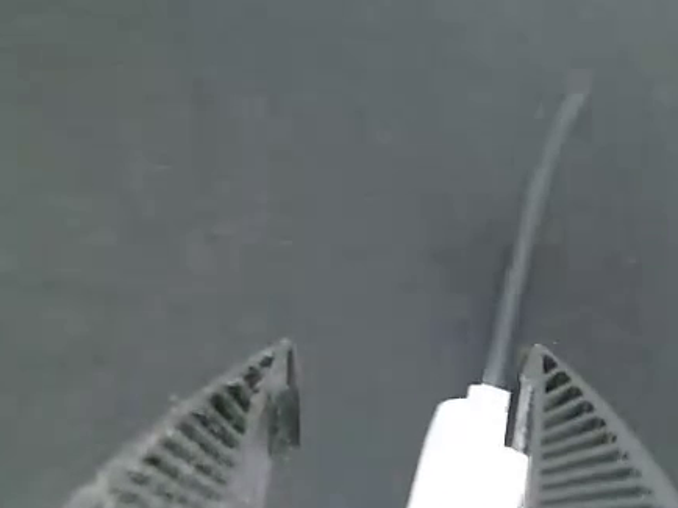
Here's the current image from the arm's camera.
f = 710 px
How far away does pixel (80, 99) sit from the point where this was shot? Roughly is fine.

about 25cm

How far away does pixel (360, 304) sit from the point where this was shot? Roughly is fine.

about 25cm

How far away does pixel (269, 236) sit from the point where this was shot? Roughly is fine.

about 25cm

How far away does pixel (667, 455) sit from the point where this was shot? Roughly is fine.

about 25cm

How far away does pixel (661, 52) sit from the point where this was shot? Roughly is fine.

about 28cm

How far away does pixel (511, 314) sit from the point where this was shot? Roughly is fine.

about 25cm

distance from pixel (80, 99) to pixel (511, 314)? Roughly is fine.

about 17cm

